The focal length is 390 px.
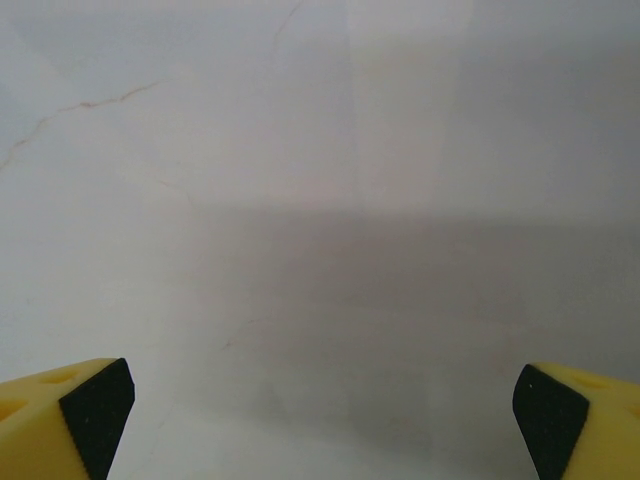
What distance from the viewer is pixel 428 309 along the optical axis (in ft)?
0.483

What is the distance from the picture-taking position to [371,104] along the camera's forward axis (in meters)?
0.188

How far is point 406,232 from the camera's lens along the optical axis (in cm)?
16.0

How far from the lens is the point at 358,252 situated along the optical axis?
160 mm

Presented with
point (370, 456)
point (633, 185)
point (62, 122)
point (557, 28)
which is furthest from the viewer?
point (62, 122)

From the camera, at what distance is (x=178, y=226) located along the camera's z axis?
0.583 ft

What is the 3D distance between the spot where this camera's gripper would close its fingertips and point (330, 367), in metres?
0.052

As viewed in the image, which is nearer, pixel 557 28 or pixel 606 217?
pixel 606 217

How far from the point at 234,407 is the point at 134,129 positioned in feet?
0.490

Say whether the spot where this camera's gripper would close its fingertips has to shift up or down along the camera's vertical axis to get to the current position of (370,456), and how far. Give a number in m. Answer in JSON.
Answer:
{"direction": "down", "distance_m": 0.039}

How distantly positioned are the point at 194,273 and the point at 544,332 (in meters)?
0.137

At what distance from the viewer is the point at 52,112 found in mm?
220

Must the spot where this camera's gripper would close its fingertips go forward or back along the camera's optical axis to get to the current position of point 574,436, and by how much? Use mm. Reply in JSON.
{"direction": "back", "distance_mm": 20}

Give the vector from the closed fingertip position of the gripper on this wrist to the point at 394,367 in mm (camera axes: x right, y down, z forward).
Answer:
(26, 12, 47)

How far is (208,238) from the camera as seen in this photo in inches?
6.82

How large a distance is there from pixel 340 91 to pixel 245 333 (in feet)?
0.405

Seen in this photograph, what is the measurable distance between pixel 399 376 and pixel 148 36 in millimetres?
233

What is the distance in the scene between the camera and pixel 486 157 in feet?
0.550

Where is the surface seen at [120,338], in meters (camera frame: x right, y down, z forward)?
(-0.082, 0.041, 0.161)

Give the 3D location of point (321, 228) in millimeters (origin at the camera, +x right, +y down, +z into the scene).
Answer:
(1, -5, 167)

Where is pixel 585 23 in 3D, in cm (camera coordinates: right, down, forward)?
(12.8, -10.4, 18.7)

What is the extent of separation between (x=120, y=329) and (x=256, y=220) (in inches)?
2.86

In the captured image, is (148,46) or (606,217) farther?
(148,46)

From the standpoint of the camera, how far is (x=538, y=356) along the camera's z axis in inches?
5.32

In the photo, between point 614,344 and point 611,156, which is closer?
point 614,344

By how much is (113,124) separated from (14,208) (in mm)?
65

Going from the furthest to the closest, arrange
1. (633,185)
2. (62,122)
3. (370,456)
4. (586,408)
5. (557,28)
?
(62,122) > (557,28) > (633,185) > (370,456) > (586,408)
